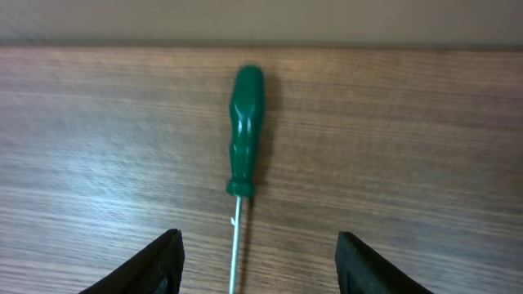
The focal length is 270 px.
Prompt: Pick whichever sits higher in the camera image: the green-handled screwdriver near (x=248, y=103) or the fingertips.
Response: the green-handled screwdriver near (x=248, y=103)

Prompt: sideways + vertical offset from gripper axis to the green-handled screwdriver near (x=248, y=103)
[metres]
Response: 0.007 to the left and 0.032 up

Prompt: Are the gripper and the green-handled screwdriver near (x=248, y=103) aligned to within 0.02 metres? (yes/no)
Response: no

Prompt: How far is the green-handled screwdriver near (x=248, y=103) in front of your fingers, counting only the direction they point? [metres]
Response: 0.072

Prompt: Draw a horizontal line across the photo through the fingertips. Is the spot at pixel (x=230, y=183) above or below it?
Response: above

